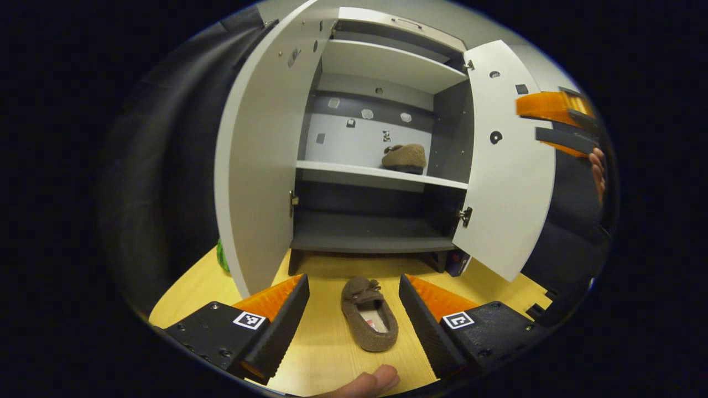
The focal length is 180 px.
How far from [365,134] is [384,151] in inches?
3.86

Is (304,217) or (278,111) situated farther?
(304,217)

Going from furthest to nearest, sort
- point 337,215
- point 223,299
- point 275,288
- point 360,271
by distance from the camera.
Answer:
1. point 337,215
2. point 360,271
3. point 223,299
4. point 275,288

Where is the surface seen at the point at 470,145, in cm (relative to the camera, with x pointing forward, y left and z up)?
(40.3, -34.0, 18.6)

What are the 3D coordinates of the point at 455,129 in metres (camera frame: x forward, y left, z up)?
(0.470, -0.339, 0.272)

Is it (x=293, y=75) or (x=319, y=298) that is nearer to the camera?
(x=293, y=75)

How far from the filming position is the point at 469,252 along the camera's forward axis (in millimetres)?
380

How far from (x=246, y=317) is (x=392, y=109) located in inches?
28.26

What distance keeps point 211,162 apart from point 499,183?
90.8 cm

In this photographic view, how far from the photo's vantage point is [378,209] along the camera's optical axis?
67.9 centimetres

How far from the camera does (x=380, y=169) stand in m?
0.38

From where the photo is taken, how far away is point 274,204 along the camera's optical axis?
0.789ft

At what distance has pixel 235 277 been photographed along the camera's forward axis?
5.51 inches

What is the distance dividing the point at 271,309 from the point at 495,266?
44.2cm

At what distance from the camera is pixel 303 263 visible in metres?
0.47

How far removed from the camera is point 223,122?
9.5 centimetres

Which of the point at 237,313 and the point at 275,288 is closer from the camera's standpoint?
the point at 237,313

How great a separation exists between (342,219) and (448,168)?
0.41 meters

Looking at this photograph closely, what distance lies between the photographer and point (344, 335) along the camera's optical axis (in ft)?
0.82

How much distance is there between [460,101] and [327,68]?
48.7cm

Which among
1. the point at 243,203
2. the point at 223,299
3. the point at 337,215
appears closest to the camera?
the point at 243,203

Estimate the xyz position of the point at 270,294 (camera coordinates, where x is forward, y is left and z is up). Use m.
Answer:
(0.103, 0.060, -0.077)

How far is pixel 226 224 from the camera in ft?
0.40
